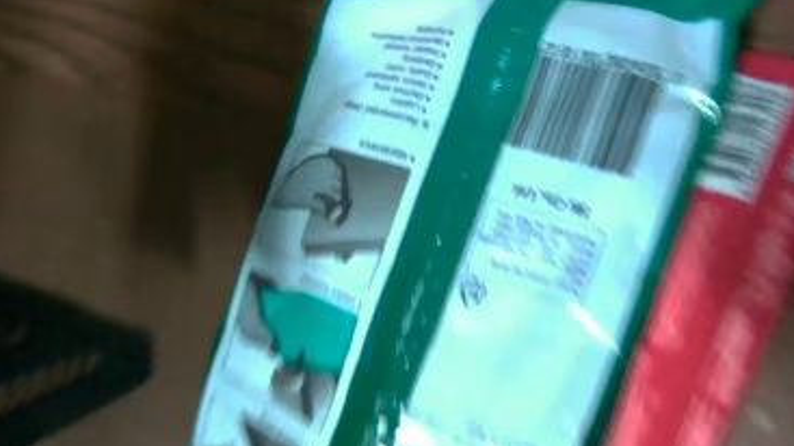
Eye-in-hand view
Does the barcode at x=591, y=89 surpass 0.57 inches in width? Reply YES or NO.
YES
